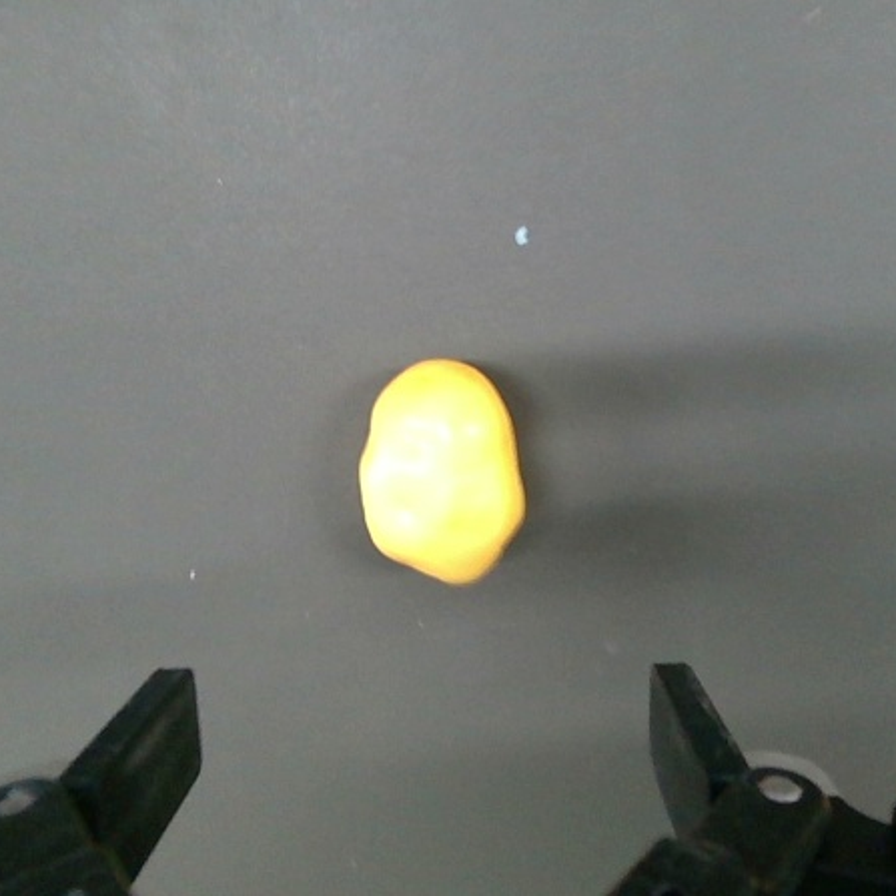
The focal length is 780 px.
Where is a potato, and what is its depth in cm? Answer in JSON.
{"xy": [443, 468], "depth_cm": 30.4}
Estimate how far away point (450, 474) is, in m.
0.304
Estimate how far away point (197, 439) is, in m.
0.354
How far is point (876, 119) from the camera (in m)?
0.319
